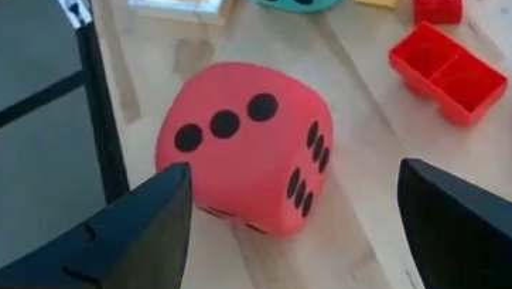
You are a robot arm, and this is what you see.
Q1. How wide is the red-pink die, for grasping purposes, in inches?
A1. roughly 4.1 in

